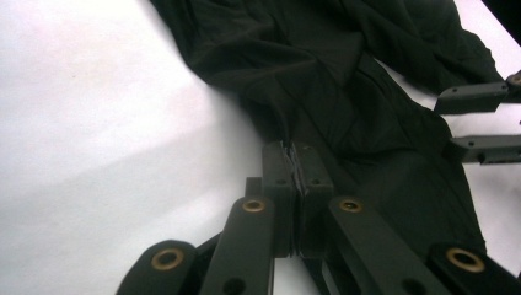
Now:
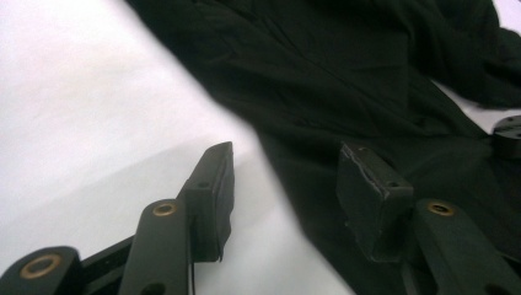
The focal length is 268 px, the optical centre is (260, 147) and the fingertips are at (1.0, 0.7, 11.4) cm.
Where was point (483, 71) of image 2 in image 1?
[440, 67]
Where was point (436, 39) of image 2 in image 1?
[396, 40]
